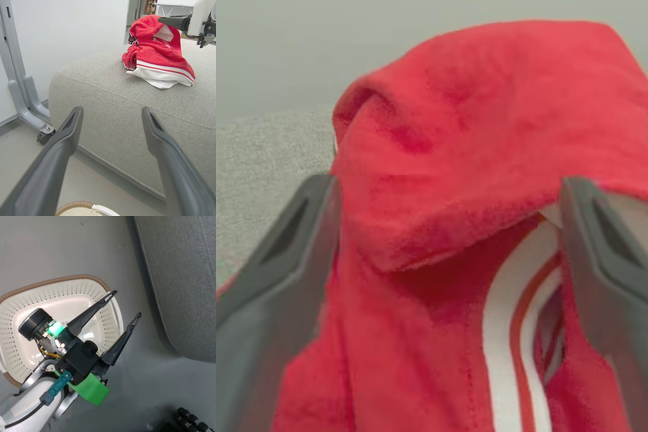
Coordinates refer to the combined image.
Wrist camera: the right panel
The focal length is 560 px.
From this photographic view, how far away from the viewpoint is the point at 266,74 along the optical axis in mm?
631

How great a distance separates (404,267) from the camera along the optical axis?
147 mm

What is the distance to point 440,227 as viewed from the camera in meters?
0.137

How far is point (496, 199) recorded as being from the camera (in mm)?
131

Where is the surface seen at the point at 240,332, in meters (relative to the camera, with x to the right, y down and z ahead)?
(-0.026, 0.015, 0.076)

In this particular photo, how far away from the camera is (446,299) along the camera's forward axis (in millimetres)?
150

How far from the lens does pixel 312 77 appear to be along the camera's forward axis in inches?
25.93

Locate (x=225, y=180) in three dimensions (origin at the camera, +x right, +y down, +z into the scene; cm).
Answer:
(-11.7, -2.1, 31.3)

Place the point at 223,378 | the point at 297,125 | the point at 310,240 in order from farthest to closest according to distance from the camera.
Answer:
1. the point at 297,125
2. the point at 310,240
3. the point at 223,378

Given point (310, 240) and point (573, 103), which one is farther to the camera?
point (573, 103)

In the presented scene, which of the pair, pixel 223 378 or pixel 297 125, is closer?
pixel 223 378

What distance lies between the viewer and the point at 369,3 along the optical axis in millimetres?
625

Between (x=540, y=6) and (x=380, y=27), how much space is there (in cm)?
23.2

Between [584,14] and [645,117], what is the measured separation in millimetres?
697

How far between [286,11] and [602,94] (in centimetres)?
52.8

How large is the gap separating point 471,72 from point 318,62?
52.5 centimetres

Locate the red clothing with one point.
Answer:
(475,114)

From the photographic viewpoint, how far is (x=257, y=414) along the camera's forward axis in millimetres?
75
